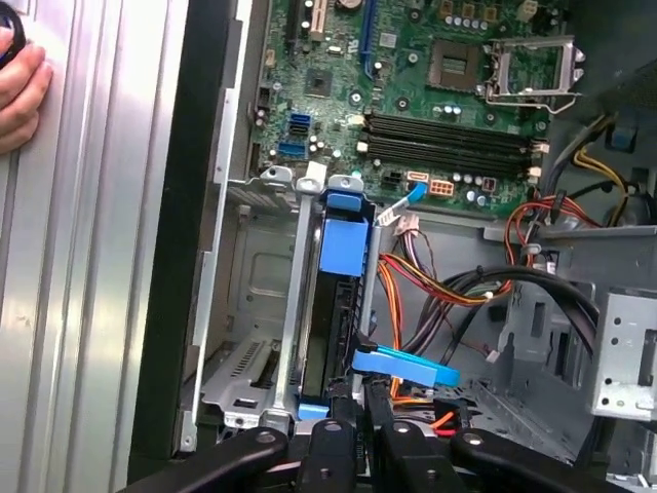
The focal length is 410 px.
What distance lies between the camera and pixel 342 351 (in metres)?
0.209

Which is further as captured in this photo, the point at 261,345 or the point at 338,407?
the point at 261,345

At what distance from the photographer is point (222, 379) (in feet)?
0.787

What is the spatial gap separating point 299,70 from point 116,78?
166 millimetres

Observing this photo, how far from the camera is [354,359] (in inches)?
6.94

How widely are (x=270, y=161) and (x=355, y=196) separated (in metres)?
0.160

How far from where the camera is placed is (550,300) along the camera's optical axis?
0.307 metres

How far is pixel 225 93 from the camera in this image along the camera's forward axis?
0.625 ft

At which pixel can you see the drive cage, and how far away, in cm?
(246, 298), 36.2 cm

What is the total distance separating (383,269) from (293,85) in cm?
17.6

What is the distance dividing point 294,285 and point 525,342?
202 millimetres

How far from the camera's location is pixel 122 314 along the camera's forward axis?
0.366 m

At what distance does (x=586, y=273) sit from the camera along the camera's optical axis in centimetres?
27.3

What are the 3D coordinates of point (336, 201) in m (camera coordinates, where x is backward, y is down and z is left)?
(-0.197, -0.024, -0.004)

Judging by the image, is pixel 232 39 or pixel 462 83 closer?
pixel 232 39

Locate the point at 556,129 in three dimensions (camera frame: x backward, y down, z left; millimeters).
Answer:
(-360, -109, -205)

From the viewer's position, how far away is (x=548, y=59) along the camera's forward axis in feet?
1.138

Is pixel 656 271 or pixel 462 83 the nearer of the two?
pixel 656 271
